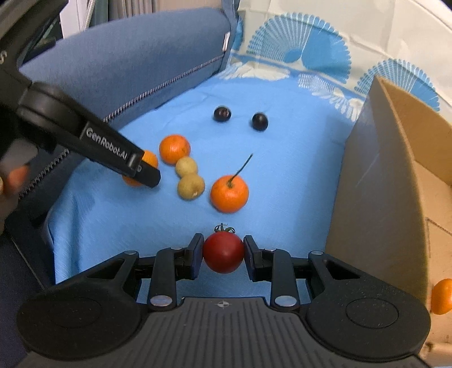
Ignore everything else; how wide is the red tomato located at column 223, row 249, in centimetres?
~2.8 cm
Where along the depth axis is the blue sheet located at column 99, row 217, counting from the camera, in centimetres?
~20.1 cm
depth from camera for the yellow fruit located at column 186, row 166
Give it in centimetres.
~23.1 cm
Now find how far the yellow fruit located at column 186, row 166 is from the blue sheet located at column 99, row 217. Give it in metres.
~0.113 m
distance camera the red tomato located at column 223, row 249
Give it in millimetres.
~132 mm
